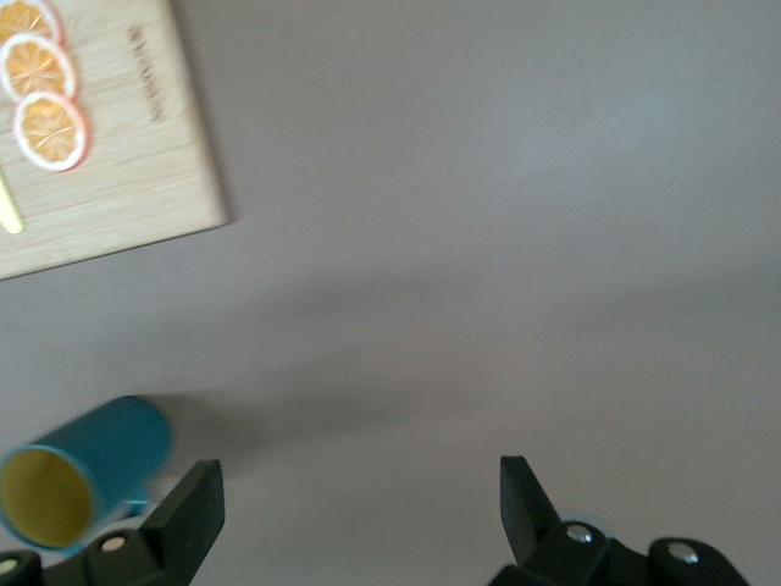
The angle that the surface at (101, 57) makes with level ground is 2°.
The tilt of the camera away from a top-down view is 11°.
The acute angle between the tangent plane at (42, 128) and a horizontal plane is 6°.
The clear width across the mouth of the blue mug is 77 millimetres.
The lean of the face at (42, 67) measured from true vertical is 82°.
